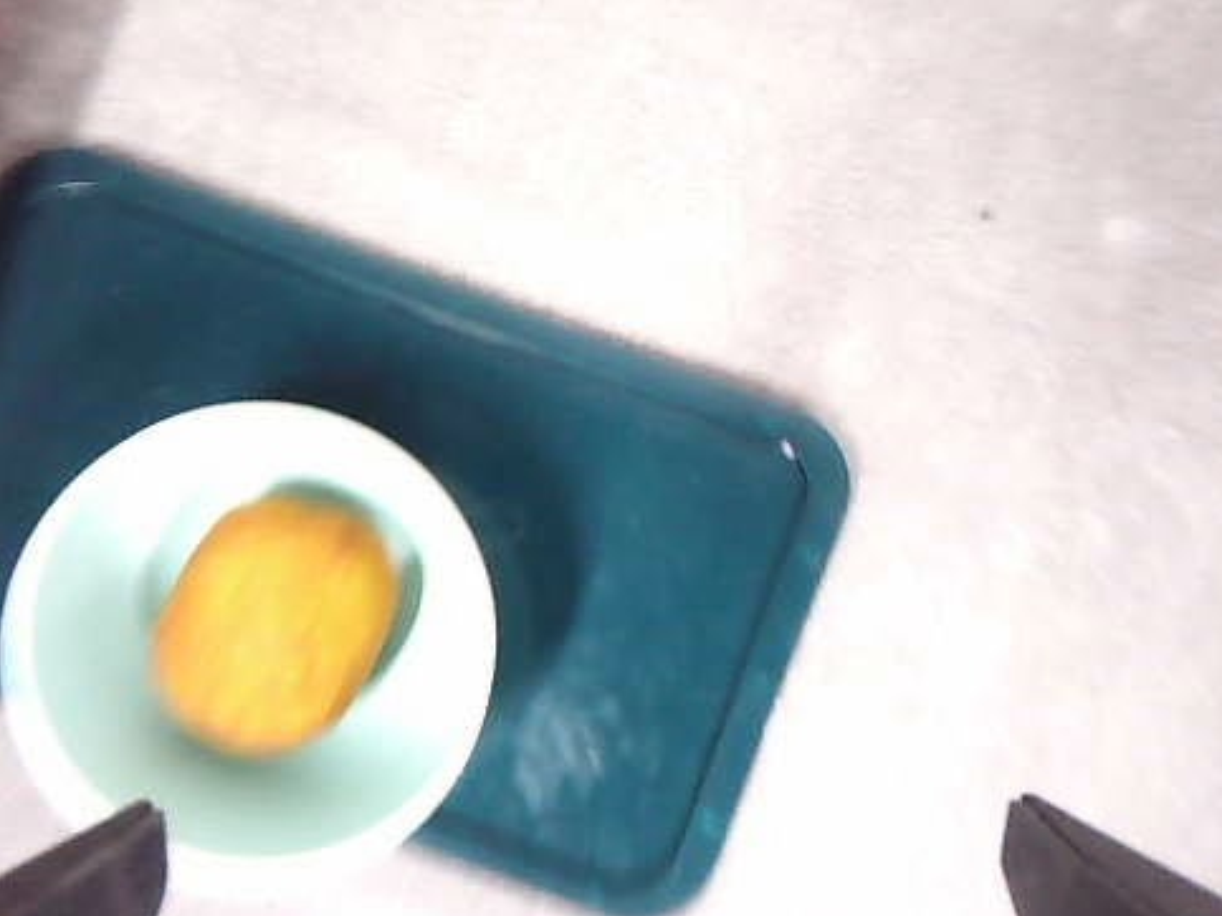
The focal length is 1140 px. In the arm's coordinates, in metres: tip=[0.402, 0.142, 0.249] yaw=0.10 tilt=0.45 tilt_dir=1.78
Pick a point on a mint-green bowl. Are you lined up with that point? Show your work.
Mint-green bowl: pixel (84, 717)
Where the gripper would land: (621, 719)
Offset right in the picture ≈ -0.140 m
Offset up in the picture ≈ 0.001 m
Picture right, in the arm's axes = (cos(yaw), sin(yaw)) = (cos(0.10), sin(0.10)) = (0.995, 0.100)
Picture up, in the arm's axes = (-sin(yaw), cos(yaw)) = (-0.100, 0.995)
Move = offset right × picture right + offset up × picture up = -0.140 × (0.995, 0.100) + 0.001 × (-0.100, 0.995) = (-0.139, -0.013) m
Target = tip + move = (0.402, 0.142) + (-0.139, -0.013) = (0.263, 0.129) m
Length of the move = √((-0.139)² + (-0.013)²) = 0.140 m
Lined up (within 0.02 m)? 0.140 ≥ 0.02, so no
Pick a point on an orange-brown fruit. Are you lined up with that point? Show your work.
Orange-brown fruit: pixel (274, 621)
Where the gripper would land: (621, 719)
Offset right in the picture ≈ -0.089 m
Offset up in the picture ≈ 0.027 m
Picture right, in the arm's axes = (cos(yaw), sin(yaw)) = (cos(0.10), sin(0.10)) = (0.995, 0.100)
Picture up, in the arm's axes = (-sin(yaw), cos(yaw)) = (-0.100, 0.995)
Move = offset right × picture right + offset up × picture up = -0.089 × (0.995, 0.100) + 0.027 × (-0.100, 0.995) = (-0.091, 0.018) m
Target = tip + move = (0.402, 0.142) + (-0.091, 0.018) = (0.311, 0.160) m
Length of the move = √((-0.091)² + 0.018²) = 0.093 m
Lined up (within 0.02 m)? 0.093 ≥ 0.02, so no
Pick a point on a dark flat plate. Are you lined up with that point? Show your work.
Dark flat plate: pixel (618, 540)
Where the gripper would land: (621, 719)
Offset right in the picture ≈ -0.002 m
Offset up in the picture ≈ 0.052 m
Picture right, in the arm's axes = (cos(yaw), sin(yaw)) = (cos(0.10), sin(0.10)) = (0.995, 0.100)
Picture up, in the arm's axes = (-sin(yaw), cos(yaw)) = (-0.100, 0.995)
Move = offset right × picture right + offset up × picture up = -0.002 × (0.995, 0.100) + 0.052 × (-0.100, 0.995) = (-0.007, 0.052) m
Target = tip + move = (0.402, 0.142) + (-0.007, 0.052) = (0.395, 0.194) m
Length of the move = √((-0.007)² + 0.052²) = 0.052 m
Lined up (within 0.02 m)? 0.052 ≥ 0.02, so no
